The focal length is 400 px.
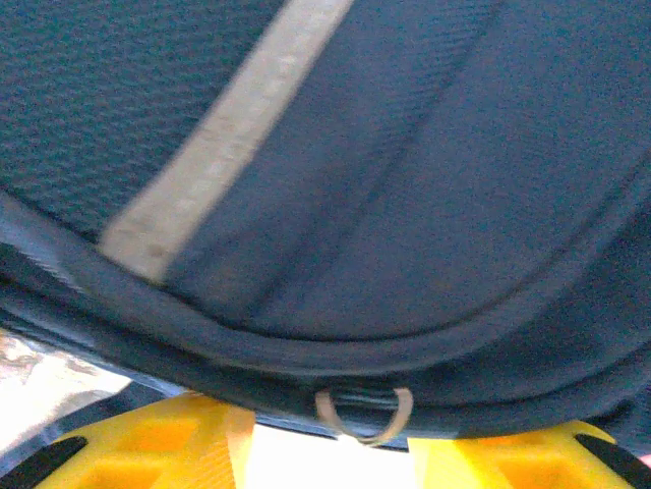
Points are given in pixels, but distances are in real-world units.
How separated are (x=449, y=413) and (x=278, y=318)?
3.2 cm

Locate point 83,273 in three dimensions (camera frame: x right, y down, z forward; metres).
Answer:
(-0.038, 0.005, 0.062)

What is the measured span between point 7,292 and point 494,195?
0.086m

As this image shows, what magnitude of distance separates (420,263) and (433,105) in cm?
2.8

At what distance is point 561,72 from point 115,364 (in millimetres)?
94

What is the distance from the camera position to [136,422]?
0.230 ft

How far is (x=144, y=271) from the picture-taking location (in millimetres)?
64

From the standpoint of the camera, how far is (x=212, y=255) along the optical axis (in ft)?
0.209

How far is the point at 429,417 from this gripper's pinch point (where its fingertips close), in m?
0.033

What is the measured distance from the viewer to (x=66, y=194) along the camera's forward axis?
2.50 inches

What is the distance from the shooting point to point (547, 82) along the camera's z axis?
0.071 m

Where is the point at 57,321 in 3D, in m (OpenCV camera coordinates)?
(-0.046, 0.013, 0.067)

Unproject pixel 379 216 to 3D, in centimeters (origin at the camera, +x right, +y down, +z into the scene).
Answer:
(0.9, -0.5, 6.8)

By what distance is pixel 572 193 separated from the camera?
6.9 centimetres

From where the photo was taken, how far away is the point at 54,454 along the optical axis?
0.060 m

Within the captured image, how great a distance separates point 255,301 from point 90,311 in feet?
0.092

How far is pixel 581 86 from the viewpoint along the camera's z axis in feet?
0.234

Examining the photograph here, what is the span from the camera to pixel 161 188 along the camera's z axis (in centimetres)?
6.4

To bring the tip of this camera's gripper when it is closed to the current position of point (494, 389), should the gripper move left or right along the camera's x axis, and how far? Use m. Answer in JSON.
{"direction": "right", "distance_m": 0.027}

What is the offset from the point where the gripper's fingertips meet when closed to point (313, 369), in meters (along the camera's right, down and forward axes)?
(-0.003, -0.015, -0.029)

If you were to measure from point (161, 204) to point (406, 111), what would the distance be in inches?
1.73
